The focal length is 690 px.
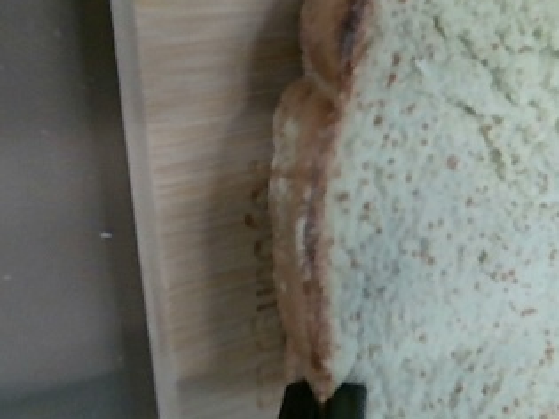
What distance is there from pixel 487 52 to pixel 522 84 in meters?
0.012

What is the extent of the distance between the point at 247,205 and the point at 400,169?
40 millimetres

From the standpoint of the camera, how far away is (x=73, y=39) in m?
0.143

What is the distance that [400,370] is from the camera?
0.150 m

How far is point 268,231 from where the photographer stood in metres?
0.164

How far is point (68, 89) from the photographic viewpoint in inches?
5.76

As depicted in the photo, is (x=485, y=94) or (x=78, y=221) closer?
(x=485, y=94)

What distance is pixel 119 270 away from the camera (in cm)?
16.7

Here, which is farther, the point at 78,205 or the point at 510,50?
the point at 78,205

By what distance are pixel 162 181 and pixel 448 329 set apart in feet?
0.231

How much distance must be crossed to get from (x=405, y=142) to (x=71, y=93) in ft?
0.227

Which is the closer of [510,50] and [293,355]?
[510,50]

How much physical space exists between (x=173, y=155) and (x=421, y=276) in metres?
0.058

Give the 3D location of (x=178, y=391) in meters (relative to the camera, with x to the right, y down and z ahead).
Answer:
(-0.024, 0.044, 0.172)

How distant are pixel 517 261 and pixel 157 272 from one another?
0.082 metres

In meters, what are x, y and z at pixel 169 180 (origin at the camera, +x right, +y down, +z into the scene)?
(-0.023, -0.006, 0.150)

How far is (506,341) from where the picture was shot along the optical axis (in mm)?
159

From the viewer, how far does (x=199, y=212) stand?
156 millimetres

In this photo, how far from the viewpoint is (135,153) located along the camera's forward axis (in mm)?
150

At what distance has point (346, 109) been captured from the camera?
12.8 cm

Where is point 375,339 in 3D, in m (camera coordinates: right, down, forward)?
(0.021, 0.028, 0.146)
